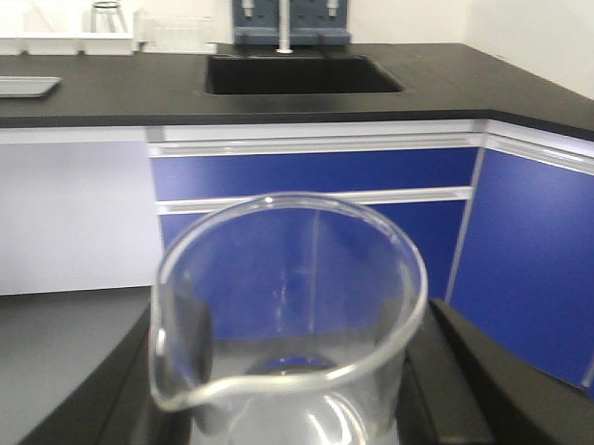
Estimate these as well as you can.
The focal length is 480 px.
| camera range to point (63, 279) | 159 cm |
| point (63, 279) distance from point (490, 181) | 134 cm |
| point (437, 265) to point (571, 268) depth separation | 19 cm |
